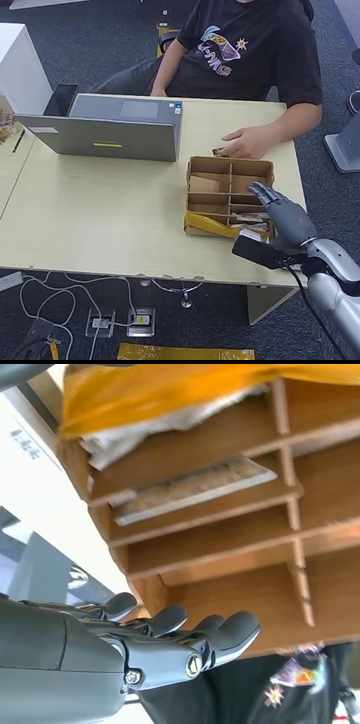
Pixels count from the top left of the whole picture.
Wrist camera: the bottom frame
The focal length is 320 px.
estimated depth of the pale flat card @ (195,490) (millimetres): 161
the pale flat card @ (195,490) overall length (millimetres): 79
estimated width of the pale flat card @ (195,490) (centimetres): 1.6
